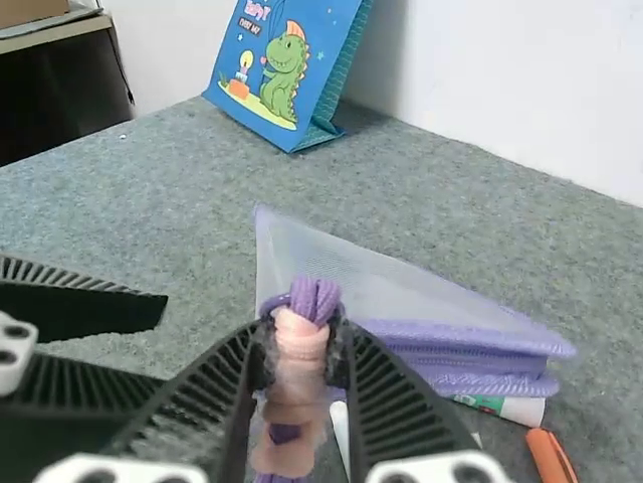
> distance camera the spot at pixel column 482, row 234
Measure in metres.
0.396 m or so.
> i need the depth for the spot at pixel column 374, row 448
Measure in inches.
I'd estimate 3.2 in.
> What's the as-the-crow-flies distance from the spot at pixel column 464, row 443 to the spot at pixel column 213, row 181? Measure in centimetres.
43.6 cm or so.
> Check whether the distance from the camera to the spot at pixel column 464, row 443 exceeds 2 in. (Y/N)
Y
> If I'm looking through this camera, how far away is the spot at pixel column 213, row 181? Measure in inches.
18.8 in from the camera.
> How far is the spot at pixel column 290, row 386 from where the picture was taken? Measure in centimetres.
Maybe 12.2 cm.
